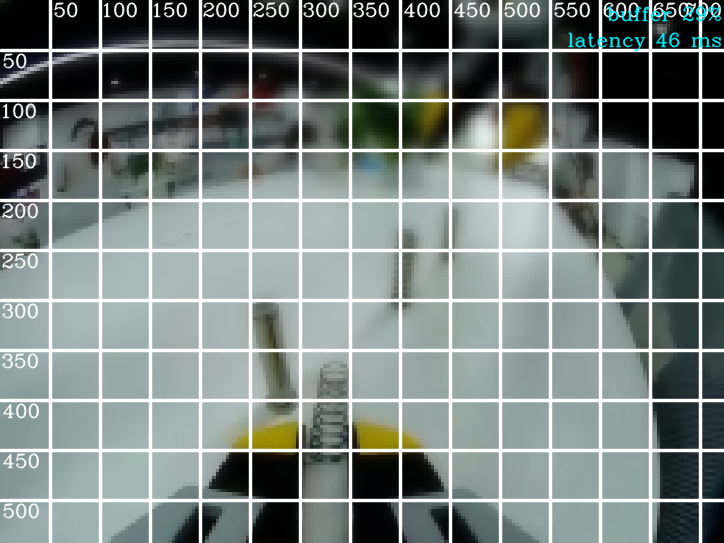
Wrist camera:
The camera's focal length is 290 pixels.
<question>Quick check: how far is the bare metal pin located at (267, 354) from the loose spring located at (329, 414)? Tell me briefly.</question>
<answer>~4 cm</answer>
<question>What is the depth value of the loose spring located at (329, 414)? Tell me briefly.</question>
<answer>I'd say 12 cm.</answer>
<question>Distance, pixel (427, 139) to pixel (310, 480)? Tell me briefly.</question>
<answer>Somewhere around 20 cm.</answer>
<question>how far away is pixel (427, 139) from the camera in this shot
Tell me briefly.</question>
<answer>That's 18 cm.</answer>
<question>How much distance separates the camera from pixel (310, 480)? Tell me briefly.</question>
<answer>9 cm.</answer>
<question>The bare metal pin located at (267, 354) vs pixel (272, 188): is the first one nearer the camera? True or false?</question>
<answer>true</answer>
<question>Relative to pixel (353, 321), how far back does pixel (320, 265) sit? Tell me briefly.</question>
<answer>8 cm farther.</answer>
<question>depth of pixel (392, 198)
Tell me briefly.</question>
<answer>It's about 62 cm away.</answer>
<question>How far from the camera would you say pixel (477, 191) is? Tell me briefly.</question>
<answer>That's 82 cm.</answer>
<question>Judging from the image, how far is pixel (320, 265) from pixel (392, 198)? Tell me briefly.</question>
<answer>It's about 39 cm.</answer>
